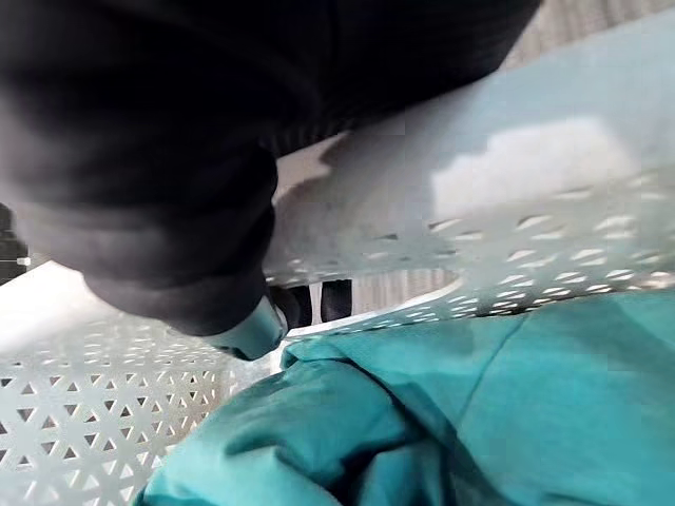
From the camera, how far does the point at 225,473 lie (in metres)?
0.094

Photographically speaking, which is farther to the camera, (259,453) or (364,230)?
(259,453)

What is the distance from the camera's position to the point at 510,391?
0.113 m

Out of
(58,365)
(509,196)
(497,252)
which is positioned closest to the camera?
(509,196)

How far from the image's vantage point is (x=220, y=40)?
0.036m

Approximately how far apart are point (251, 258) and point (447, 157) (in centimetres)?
4.3

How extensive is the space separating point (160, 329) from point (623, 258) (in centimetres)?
16.2

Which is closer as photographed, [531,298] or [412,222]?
[412,222]

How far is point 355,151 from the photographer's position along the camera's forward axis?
6.7 centimetres

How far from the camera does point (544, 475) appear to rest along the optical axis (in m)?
0.102

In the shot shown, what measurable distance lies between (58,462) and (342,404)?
0.509 ft

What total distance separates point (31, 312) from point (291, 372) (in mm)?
99

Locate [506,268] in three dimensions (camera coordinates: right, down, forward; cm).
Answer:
(5.3, 0.1, 9.5)

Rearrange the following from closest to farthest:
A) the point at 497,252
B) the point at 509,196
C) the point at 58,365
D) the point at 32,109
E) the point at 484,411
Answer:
the point at 32,109, the point at 509,196, the point at 497,252, the point at 484,411, the point at 58,365

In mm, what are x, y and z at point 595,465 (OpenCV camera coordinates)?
(83, 62, 98)

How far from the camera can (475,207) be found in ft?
0.200

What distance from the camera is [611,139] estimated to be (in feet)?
0.166

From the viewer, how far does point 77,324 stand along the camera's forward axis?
11.1 cm

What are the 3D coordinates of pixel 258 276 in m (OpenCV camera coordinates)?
(-0.016, 0.002, 0.073)

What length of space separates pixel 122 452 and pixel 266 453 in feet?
0.479

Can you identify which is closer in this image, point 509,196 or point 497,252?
point 509,196

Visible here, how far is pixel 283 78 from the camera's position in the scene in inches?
1.74

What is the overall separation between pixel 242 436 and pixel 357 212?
3.21 inches
